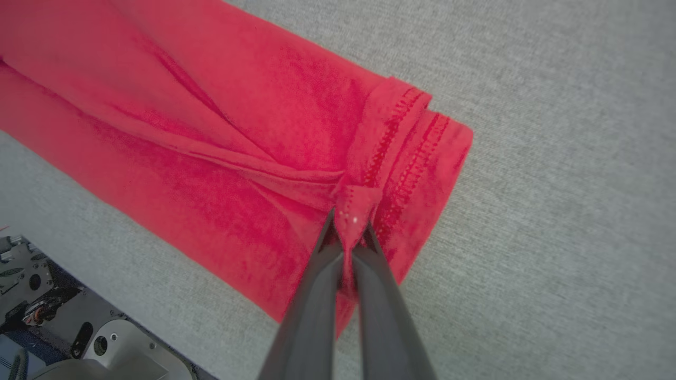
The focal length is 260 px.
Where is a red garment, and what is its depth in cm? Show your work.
Location: (222, 128)
Endpoints: (163, 238), (260, 19)
Span in the image = sqrt((260 - 163)^2 + (238 - 19)^2) = 240 px
Physical span ≈ 12.5 cm
Depth = focal length * physical span / span in the image = 260 * 12.5 / 240 = 13.5 cm
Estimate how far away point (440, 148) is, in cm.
10.1
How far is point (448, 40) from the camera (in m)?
0.123
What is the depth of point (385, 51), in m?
0.126
